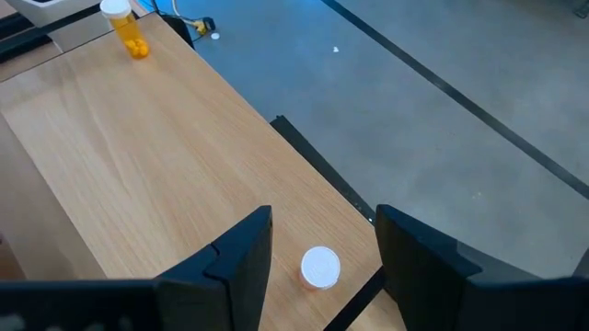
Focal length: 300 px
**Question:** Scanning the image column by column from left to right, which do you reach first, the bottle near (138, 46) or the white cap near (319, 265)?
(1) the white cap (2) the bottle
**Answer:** 2

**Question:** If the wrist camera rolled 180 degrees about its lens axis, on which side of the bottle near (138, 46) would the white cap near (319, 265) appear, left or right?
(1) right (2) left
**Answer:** 2

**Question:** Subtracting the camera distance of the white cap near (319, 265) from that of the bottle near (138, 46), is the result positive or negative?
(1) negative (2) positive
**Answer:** 2

